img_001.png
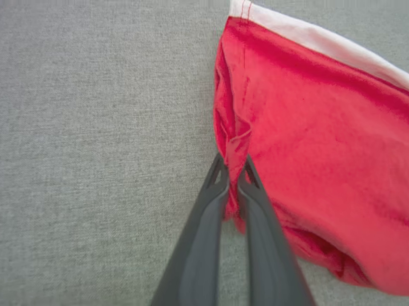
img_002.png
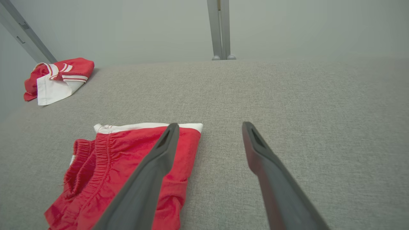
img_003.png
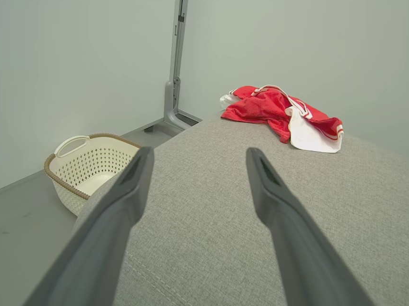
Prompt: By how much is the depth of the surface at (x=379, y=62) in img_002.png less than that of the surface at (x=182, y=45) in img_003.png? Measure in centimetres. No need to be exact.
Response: 66

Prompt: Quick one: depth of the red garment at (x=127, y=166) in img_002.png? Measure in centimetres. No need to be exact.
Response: 19

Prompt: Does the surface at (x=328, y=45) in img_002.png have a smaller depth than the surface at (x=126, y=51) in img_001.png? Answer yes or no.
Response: no

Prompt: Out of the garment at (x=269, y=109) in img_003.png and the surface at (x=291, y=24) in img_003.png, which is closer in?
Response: garment at (x=269, y=109) in img_003.png

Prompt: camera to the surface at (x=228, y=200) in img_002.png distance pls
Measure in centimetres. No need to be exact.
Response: 18

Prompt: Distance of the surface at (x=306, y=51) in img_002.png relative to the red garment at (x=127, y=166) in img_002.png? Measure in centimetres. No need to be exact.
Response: 71

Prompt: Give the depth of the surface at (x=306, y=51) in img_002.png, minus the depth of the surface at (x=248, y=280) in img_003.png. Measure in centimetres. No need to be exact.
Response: 38

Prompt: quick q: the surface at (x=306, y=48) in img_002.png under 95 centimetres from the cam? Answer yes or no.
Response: yes

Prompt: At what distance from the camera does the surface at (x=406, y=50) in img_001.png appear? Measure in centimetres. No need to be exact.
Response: 19

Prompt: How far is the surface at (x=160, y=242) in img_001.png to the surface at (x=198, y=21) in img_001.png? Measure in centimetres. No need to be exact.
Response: 17

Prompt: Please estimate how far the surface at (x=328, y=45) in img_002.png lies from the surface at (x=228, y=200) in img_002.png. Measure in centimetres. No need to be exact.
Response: 69

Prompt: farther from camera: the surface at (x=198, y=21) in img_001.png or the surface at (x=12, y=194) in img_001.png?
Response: surface at (x=198, y=21) in img_001.png

